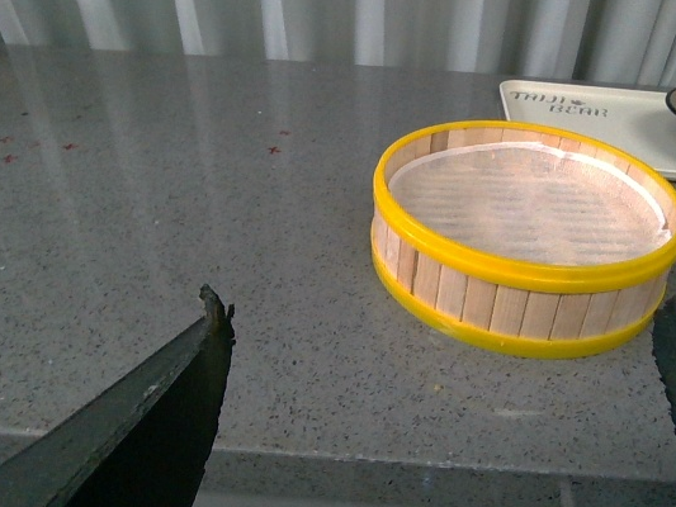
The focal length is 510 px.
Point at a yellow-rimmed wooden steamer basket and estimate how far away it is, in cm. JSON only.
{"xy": [549, 307], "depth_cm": 28.1}
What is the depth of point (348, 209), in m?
0.434
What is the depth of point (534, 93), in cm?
73.6
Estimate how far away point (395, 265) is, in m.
0.330
